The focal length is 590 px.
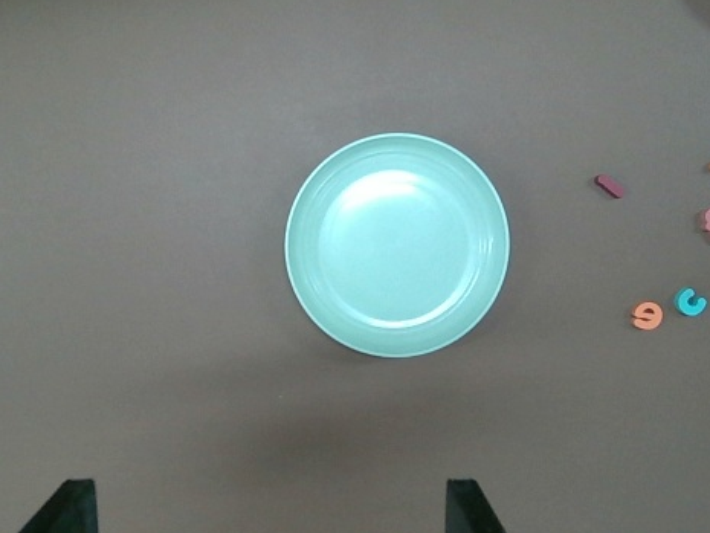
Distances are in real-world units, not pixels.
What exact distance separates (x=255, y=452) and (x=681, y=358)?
0.41 meters

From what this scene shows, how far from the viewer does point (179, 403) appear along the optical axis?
54.9 cm

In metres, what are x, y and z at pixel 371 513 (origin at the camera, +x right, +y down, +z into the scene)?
(0.015, 0.236, 0.564)

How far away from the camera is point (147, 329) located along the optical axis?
0.54m

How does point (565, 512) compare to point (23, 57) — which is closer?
point (23, 57)

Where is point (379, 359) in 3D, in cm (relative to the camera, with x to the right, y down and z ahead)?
(2.2, 8.7, 55.5)

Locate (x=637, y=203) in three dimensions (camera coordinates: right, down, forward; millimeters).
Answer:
(256, -57, 557)

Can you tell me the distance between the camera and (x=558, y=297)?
0.56 meters

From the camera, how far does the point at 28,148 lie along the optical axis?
1.729 feet

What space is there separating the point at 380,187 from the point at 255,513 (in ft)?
1.09

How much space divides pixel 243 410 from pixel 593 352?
330 millimetres

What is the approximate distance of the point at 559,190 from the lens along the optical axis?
55.3cm

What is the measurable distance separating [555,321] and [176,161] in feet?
1.25

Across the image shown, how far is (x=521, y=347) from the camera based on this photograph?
0.56 m

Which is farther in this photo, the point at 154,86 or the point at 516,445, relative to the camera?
the point at 516,445

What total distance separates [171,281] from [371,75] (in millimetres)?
264

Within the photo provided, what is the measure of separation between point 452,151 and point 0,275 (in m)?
0.43

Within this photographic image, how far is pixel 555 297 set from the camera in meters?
0.56

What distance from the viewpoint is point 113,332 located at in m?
0.54

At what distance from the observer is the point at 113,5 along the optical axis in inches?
20.57
